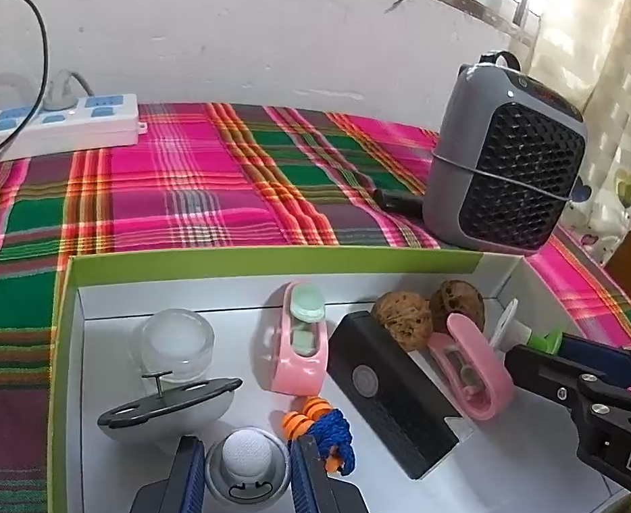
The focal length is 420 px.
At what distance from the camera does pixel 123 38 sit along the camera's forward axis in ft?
1.32

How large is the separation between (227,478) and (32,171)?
27.1cm

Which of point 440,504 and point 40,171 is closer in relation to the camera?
point 440,504

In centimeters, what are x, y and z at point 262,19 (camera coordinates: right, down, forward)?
(-5.1, -29.8, 45.6)

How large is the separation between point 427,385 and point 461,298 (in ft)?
0.22

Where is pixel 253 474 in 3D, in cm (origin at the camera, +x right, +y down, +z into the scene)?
(-1.4, 5.4, 9.2)

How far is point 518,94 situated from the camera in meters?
0.22

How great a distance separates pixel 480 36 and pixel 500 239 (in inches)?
18.73

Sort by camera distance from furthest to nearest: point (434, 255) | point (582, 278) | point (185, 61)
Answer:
point (185, 61), point (582, 278), point (434, 255)

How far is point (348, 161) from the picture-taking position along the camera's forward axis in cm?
37.1

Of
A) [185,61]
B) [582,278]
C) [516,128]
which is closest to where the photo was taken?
[516,128]

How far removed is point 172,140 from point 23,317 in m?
0.22

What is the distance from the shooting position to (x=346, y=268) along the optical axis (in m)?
0.19

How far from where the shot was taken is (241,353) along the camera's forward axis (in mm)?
164

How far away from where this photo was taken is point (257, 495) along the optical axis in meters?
0.10

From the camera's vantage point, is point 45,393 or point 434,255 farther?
point 434,255

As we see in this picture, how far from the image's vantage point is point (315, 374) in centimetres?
14.4

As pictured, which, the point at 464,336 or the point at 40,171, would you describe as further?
the point at 40,171

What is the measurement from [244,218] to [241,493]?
0.575 ft

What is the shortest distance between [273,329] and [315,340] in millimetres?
30

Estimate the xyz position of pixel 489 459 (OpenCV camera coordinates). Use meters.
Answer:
(0.079, 0.082, 0.154)

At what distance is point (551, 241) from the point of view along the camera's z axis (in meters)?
0.38

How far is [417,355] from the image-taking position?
18.9 cm
